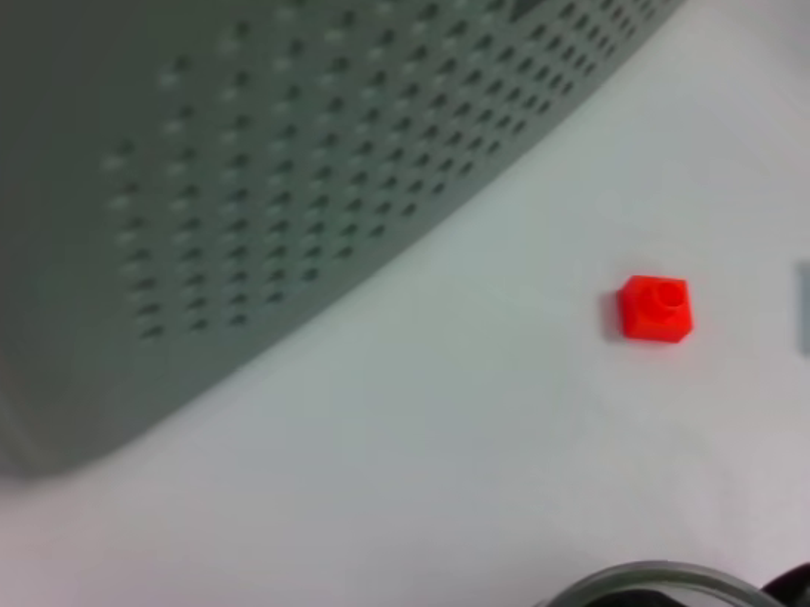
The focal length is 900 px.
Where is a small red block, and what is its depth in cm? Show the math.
Position in the image: (653, 304)
Edge pixels: (653, 339), (657, 277)
Span in the image = sqrt((657 - 653)^2 + (339 - 277)^2) = 62 px
Physical span: about 1.7 cm
Depth = focal length * physical span / span in the image = 900 * 1.7 / 62 = 24.7 cm
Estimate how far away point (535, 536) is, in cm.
21.9
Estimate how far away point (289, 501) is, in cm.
21.8
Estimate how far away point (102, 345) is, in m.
0.166
